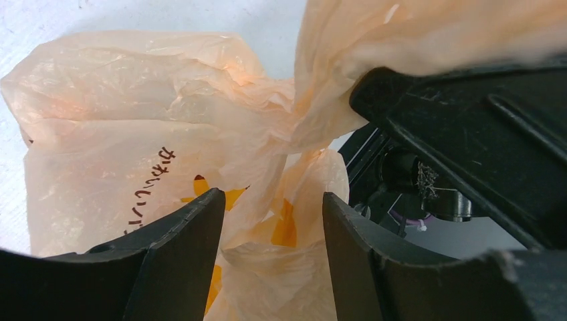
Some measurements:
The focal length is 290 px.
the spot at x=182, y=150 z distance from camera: 19.7 centimeters
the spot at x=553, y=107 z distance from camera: 7.3 centimeters
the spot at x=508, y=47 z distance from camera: 7.0 centimeters
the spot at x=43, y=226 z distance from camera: 18.1 centimeters
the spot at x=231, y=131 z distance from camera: 19.1 centimeters
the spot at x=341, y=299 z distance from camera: 10.0 centimeters
